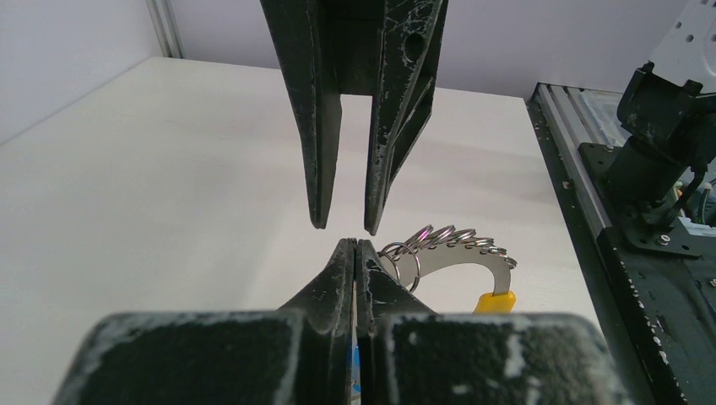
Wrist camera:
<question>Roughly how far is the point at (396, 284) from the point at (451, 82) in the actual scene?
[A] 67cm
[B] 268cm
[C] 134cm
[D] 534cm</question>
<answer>A</answer>
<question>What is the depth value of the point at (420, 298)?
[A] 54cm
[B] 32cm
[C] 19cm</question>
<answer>B</answer>
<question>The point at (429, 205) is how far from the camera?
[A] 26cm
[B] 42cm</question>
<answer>B</answer>
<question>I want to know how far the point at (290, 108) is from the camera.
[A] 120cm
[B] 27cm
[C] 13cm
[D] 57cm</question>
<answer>D</answer>
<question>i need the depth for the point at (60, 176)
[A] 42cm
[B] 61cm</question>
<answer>A</answer>
